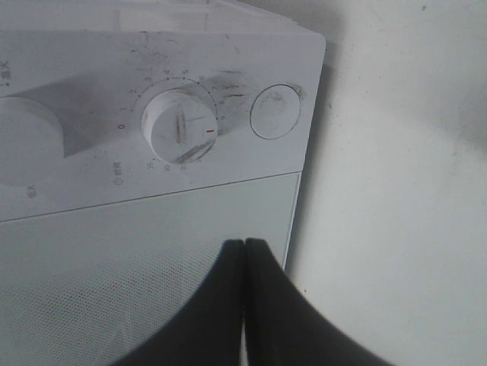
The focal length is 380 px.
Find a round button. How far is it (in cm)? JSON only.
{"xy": [275, 111], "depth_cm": 23.2}
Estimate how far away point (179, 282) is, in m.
0.27
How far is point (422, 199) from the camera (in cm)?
19.9
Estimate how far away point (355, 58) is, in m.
0.23
